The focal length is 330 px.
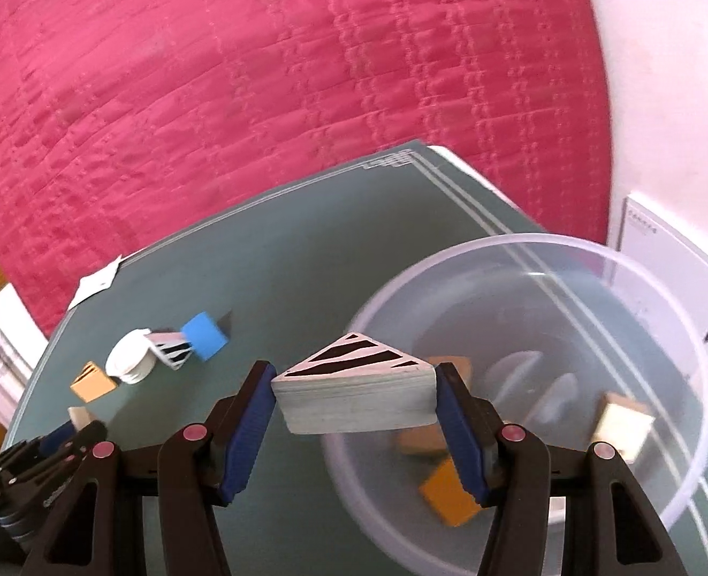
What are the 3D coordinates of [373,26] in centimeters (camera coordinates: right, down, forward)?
(3.3, -43.7, 42.4)

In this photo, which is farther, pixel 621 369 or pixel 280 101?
pixel 280 101

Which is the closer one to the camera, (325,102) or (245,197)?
(325,102)

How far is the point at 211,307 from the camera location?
336 mm

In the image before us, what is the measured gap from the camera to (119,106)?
1.419 feet

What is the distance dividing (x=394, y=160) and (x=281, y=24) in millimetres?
309

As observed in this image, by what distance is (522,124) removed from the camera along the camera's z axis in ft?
1.757

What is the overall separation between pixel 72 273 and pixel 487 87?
1.015 meters

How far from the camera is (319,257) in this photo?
0.345m

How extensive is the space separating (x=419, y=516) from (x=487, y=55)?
0.666m

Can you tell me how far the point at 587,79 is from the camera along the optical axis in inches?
18.58

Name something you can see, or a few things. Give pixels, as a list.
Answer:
- white panel (673,267)
- clear plastic bowl (539,251)

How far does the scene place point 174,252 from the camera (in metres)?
0.498

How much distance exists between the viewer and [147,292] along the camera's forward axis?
41.8cm

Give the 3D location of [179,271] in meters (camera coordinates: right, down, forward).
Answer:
(-0.258, -0.024, 0.437)

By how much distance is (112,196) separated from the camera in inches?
20.79

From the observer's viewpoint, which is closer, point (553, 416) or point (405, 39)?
point (553, 416)

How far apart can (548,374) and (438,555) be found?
12.3cm
